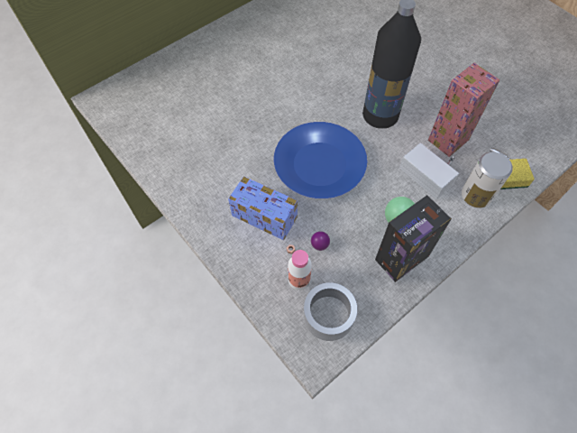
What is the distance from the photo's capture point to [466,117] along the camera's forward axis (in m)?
1.00

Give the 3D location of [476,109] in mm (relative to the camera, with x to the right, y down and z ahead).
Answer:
(385, -218, 994)

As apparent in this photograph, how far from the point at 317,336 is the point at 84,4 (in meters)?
0.86

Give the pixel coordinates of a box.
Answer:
(411, 237)

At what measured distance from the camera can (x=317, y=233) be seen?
985 millimetres

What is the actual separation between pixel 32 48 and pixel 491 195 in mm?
2165

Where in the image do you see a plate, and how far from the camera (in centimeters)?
(320,160), 110.9 centimeters

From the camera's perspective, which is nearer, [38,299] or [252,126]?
[252,126]

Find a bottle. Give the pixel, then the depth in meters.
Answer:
[299, 270], 0.888 meters

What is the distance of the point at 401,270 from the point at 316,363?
23.3 cm

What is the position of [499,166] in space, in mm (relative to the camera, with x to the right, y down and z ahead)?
(417, -98, 956)

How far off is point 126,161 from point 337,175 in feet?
1.57

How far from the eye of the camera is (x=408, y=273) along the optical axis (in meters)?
0.98

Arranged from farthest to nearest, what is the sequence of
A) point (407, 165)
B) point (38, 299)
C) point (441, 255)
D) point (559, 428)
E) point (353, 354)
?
point (38, 299) → point (559, 428) → point (407, 165) → point (441, 255) → point (353, 354)

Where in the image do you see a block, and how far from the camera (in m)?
(428, 170), 1.044 m

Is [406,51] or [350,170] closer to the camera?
[406,51]

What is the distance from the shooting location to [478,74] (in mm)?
972

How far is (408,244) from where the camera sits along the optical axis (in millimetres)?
832

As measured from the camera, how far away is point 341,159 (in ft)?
3.64

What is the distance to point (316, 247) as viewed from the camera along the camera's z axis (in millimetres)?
982

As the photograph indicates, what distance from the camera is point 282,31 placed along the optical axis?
1.32 metres
